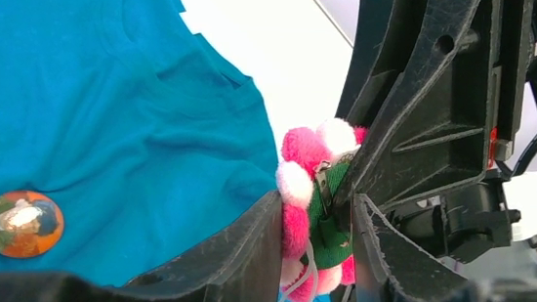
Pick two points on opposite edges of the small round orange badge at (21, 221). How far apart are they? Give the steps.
Real span ≈ 4.2 cm
Edge pixels: (21, 191), (21, 257)
Apparent span = 257 - 191 = 66 px
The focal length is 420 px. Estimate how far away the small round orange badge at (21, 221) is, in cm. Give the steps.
Distance = focal length * real span / apparent span = 420 * 4.2 / 66 = 26.7 cm
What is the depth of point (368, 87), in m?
0.180
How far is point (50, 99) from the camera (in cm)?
30.2
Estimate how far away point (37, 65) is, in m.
0.306
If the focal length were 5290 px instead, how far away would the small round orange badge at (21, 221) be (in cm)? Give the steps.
Distance = focal length * real span / apparent span = 5290 * 4.2 / 66 = 336.6 cm
